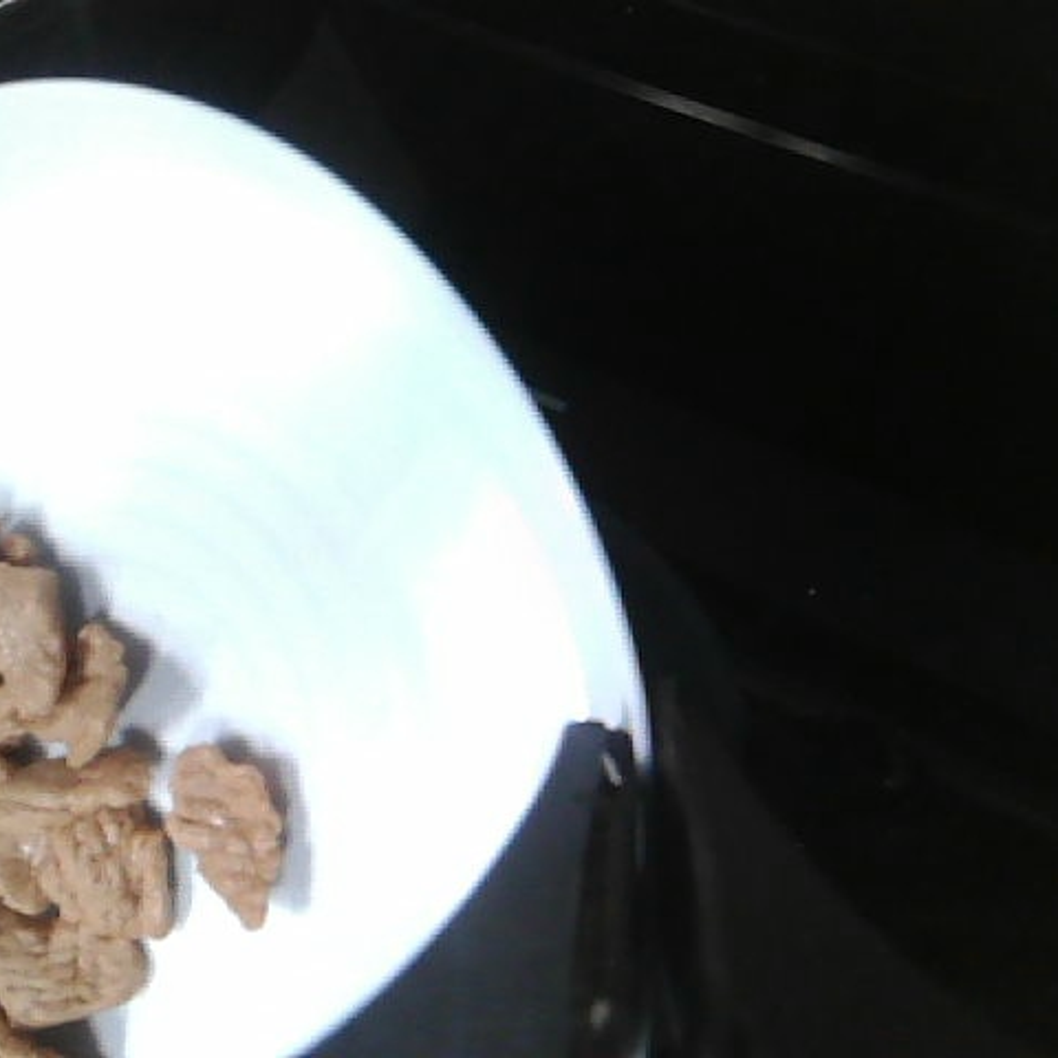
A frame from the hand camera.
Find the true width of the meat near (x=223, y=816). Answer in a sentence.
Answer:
The breadth of the meat near (x=223, y=816) is about 13 millimetres.
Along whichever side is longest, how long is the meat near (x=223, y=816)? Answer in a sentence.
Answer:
The longest measurement of the meat near (x=223, y=816) is around 22 millimetres.
